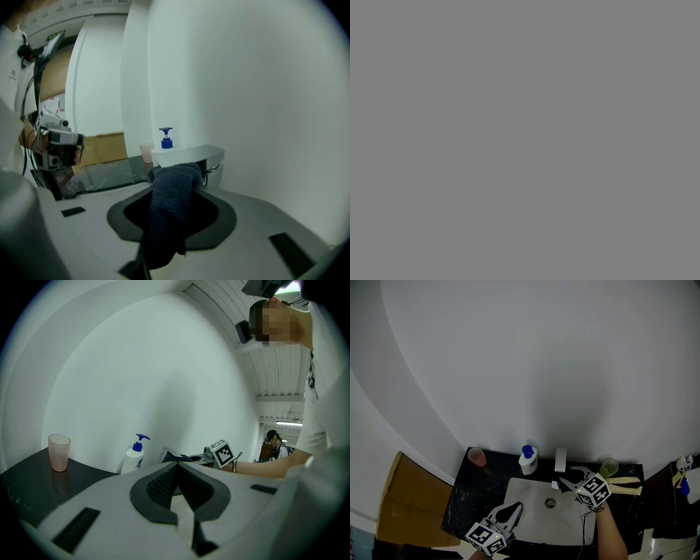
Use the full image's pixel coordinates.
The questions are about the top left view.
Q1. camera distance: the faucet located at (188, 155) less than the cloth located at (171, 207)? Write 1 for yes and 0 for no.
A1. 0

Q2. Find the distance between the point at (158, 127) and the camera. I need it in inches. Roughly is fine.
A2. roughly 20 in

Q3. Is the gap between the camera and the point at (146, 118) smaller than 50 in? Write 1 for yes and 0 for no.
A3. 1

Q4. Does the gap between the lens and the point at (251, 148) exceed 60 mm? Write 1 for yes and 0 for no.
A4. 1

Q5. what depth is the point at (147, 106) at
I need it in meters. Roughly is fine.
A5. roughly 0.60 m

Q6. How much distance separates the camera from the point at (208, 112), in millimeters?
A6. roughly 203 mm

